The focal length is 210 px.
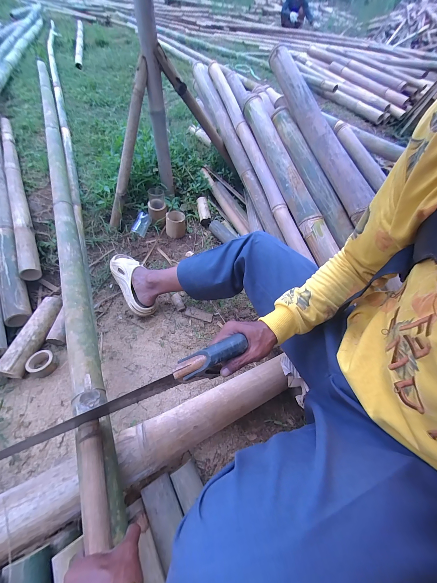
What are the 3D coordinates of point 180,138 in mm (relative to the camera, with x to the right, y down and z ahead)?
(-198, -801, 1124)

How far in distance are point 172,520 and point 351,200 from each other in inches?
35.78

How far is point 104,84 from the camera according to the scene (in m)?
1.566

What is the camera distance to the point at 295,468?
18.4cm

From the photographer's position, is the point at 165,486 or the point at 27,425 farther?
the point at 27,425

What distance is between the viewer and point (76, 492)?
354mm

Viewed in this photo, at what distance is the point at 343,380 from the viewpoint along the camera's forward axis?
34.5cm

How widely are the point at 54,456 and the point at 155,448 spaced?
0.267 metres

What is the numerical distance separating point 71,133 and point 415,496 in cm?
166.0

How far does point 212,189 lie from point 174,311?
652mm

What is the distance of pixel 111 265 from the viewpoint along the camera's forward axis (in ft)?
2.440

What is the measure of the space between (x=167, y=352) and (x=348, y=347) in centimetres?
48.2

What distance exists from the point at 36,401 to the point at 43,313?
0.244 m

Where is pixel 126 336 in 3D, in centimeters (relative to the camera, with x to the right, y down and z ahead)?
(-29.3, 14.1, 68.0)

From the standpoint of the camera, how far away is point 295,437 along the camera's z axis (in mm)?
258

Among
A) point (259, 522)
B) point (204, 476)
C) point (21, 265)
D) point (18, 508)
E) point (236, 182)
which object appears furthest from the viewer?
point (236, 182)

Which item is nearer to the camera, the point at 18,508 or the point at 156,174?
the point at 18,508

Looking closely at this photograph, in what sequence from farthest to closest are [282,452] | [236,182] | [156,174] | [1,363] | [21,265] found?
1. [236,182]
2. [156,174]
3. [21,265]
4. [1,363]
5. [282,452]

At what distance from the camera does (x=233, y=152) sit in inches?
34.96

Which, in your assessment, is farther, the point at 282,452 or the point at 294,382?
the point at 294,382

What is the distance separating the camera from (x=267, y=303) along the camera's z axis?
0.523 m

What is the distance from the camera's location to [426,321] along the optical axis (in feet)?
0.637

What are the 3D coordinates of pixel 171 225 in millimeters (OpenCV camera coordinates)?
(-207, -289, 947)
